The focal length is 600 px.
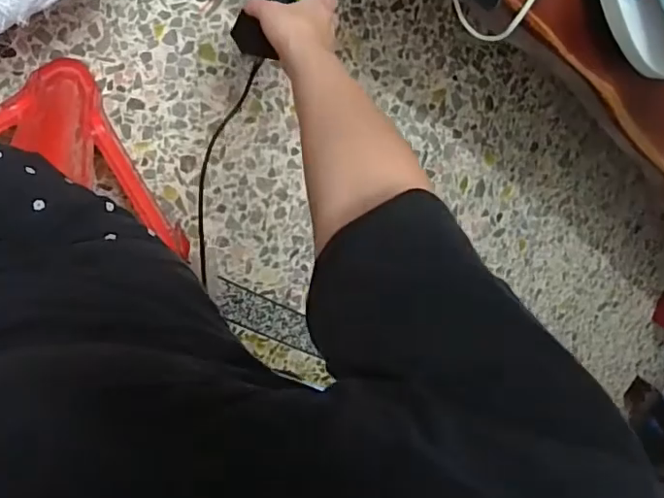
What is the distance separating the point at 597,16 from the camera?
0.592m

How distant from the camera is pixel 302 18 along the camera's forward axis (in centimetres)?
51.7

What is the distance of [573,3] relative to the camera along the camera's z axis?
578mm

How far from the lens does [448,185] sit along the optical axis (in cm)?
102.8

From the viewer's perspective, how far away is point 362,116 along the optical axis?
1.306ft

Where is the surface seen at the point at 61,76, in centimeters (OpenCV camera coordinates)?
(-34.0, -21.7, 67.4)

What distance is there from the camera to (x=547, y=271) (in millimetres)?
1245

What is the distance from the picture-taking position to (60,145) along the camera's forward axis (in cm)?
53.2

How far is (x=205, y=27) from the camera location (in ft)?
2.469

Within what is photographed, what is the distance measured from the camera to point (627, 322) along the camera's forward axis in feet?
5.090
